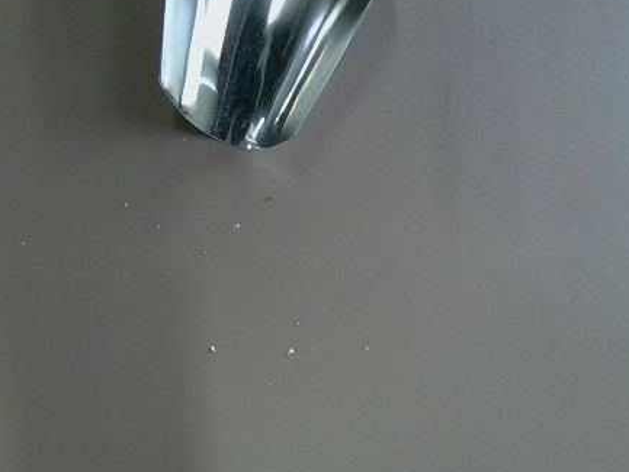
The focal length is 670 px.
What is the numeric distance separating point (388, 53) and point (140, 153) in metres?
0.132

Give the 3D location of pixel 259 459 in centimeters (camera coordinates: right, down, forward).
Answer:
(-2.8, 11.4, 33.5)

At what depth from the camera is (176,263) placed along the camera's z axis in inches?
13.21

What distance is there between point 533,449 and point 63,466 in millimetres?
239

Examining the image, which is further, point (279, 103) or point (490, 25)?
point (490, 25)

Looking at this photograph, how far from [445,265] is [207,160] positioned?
130 millimetres

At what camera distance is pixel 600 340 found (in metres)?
0.337

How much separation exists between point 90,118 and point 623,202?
0.882 ft

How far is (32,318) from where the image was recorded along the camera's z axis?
13.18 inches

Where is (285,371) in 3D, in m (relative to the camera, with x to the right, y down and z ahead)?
(-0.015, 0.068, 0.336)

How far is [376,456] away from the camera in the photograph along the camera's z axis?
335 mm

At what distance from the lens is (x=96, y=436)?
1.097 feet

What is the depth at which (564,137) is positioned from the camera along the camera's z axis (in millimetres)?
338

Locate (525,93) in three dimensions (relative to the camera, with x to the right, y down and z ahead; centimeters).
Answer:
(10.5, -7.1, 33.8)

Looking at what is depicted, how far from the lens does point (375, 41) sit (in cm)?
33.7

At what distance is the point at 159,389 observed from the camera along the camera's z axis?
0.335m

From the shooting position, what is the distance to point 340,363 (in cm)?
33.6

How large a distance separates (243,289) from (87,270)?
0.078 m

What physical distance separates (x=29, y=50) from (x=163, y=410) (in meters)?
0.189
